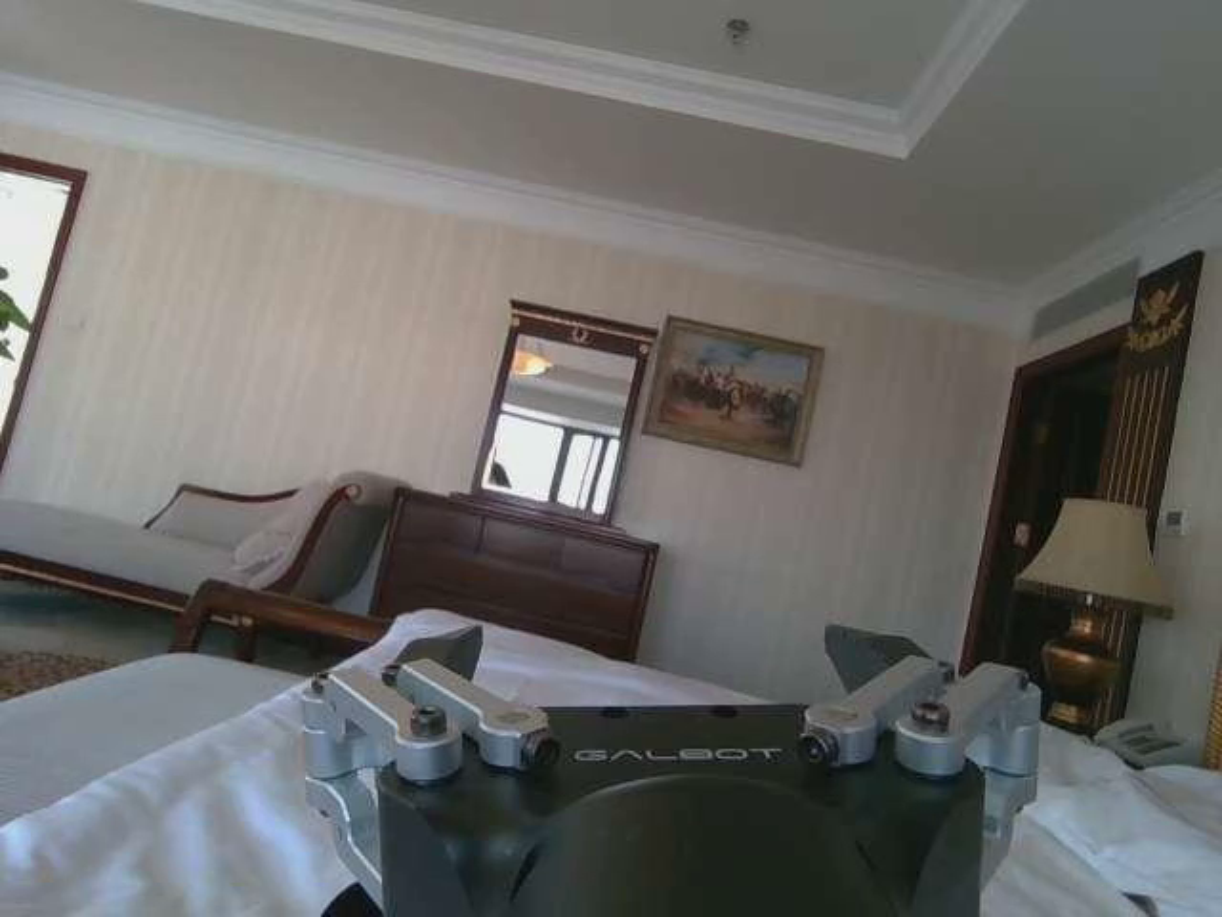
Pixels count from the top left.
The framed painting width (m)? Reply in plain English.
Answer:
The real width of the framed painting is roughly 0.79 meters.
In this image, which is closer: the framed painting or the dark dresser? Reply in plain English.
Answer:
Of the two, the framed painting and the dark dresser, the one nearest the camera is the dark dresser.
